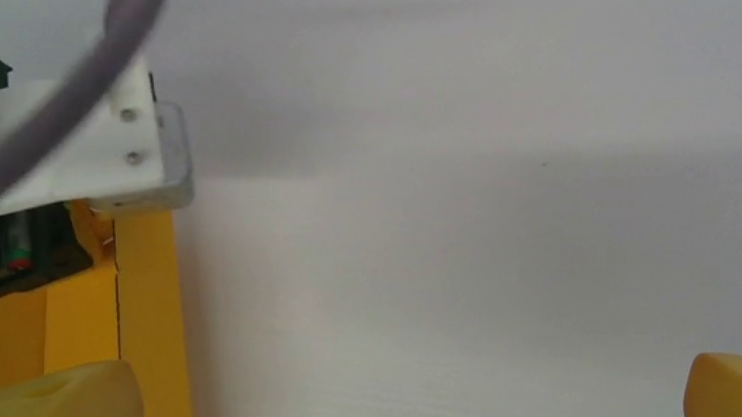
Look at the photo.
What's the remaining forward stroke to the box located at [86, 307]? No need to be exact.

6 inches

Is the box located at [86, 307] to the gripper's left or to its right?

Left

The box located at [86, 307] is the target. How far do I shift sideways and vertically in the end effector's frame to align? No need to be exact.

Left 7 inches / down 4 inches

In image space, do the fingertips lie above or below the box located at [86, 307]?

Below

